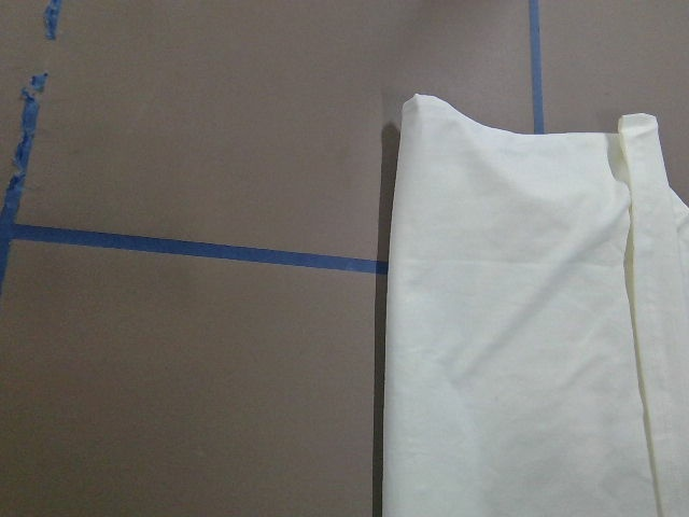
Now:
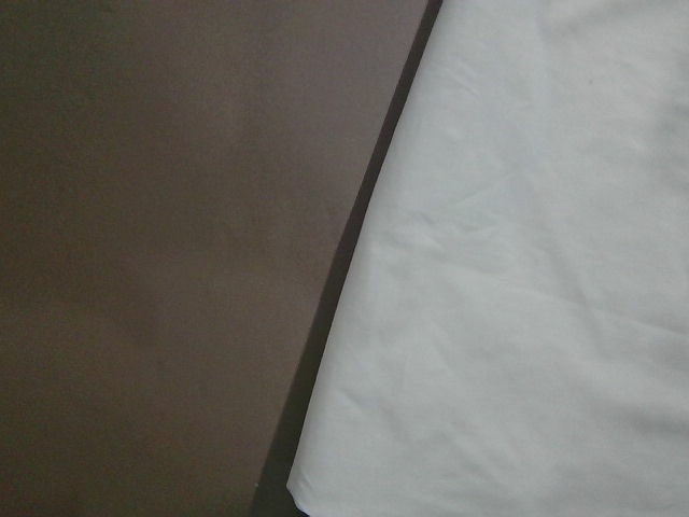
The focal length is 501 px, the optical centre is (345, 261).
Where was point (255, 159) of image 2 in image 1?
out of view
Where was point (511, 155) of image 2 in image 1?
[465, 475]
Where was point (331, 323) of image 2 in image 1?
out of view
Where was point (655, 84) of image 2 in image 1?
[537, 379]
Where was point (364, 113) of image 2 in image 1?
[360, 491]
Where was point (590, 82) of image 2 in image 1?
[496, 399]
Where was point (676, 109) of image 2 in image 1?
[558, 387]
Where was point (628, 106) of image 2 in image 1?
[526, 402]
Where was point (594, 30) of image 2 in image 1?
[485, 366]
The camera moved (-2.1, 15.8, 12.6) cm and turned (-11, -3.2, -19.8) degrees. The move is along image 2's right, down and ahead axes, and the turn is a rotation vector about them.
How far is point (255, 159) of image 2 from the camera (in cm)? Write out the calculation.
Match in image 1: out of view, so can't triangulate
Estimated depth ≈ 23.0 cm
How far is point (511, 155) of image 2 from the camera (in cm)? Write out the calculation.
Match in image 1: (465, 475)
Lens distortion: small
Corrected for the turn = (465, 475) rotated by (11, 3.2, 19.8) degrees = (426, 402)
Parallax in y = 402 − 155 = 247 px
Pixels from centre = 402 − 261 = 141 px
Depth = (focal length × move down − pixels from centre × move ahead) ÷ parallax = (501 × 15.8 − 141 × 12.6) ÷ 247 = (7915.8 − 1776.6) ÷ 247 = 6139.2 ÷ 247 = 24.9 cm
